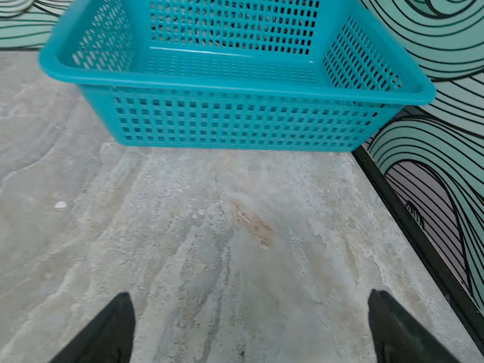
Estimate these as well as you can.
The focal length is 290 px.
I need to center on the teal basket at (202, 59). Shift left or right? -> left
what's the forward distance to the teal basket from the fingertips along the gripper's pointing direction
No need to be exact. -> 390 millimeters
